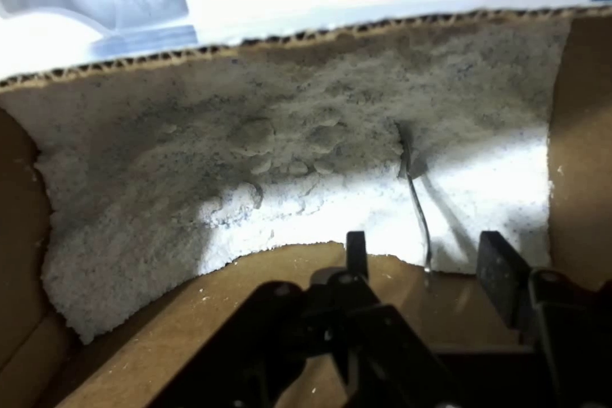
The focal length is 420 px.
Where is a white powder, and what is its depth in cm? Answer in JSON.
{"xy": [219, 159], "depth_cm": 26.9}
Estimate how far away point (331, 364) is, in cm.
20.2
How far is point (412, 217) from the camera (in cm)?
27.8
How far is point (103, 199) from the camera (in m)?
0.244
